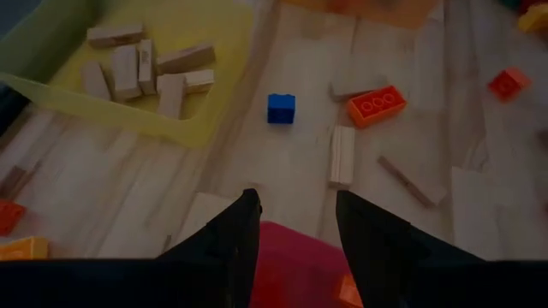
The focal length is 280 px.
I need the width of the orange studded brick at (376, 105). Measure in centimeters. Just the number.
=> 3.7
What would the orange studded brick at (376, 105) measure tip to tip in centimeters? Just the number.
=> 7.2
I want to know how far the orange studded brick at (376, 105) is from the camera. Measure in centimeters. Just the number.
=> 33.4
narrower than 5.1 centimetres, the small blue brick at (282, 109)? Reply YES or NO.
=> YES
